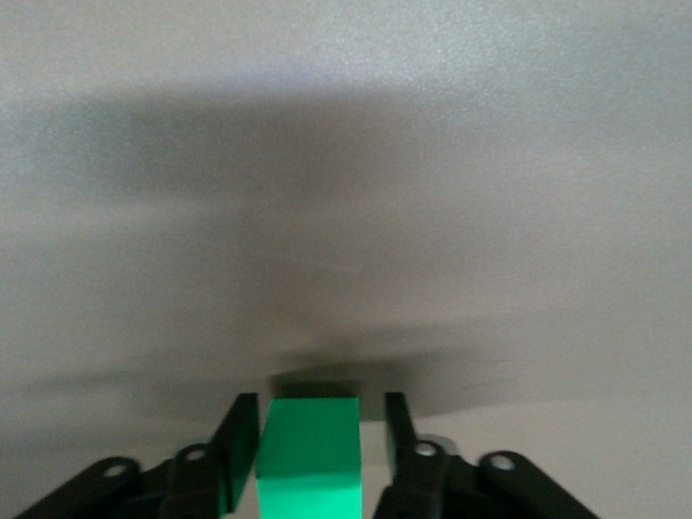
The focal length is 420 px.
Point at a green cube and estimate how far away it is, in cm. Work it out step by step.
Location: (310, 454)
Opposite edges: (256, 457), (361, 457)
Size in the image = 361 − 256 = 105 px
Real size ≈ 3.4 cm
Depth = focal length × real size / size in the image = 420 × 3.4 / 105 = 13.6 cm
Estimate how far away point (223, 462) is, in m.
0.120
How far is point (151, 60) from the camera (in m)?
0.123
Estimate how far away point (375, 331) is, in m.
0.155
